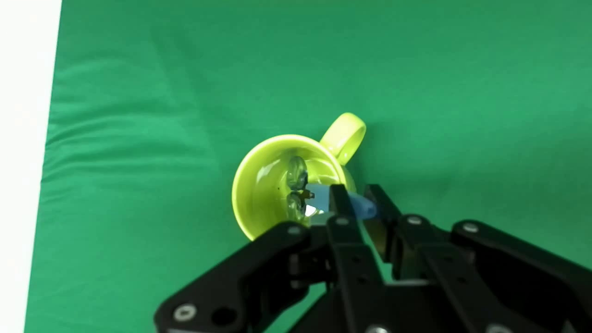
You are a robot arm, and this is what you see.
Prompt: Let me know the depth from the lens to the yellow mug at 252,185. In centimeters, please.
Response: about 27.4 centimeters

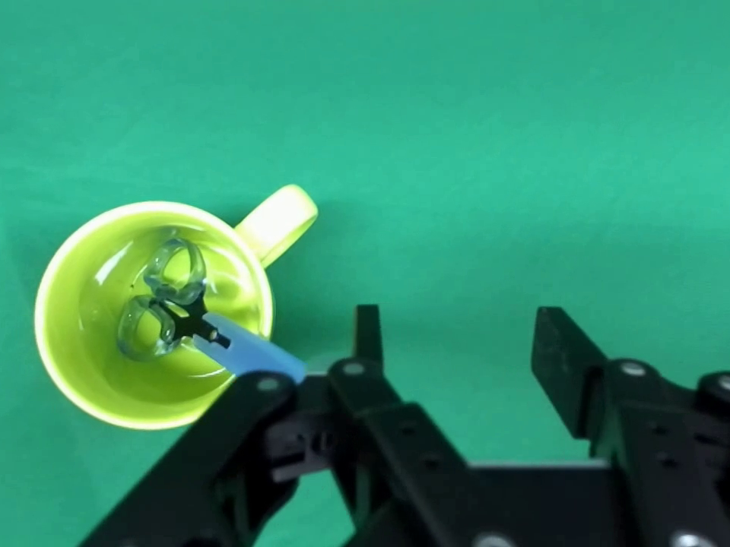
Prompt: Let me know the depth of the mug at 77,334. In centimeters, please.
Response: about 22.1 centimeters

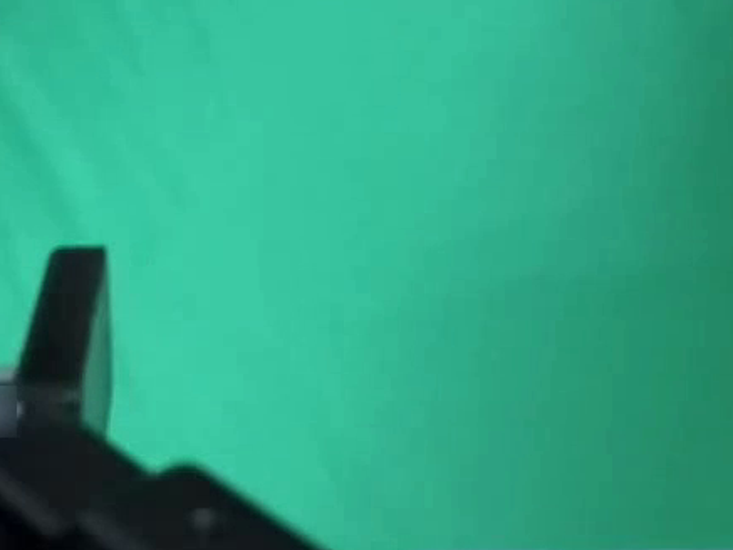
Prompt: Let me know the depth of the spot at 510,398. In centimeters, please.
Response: about 52.2 centimeters

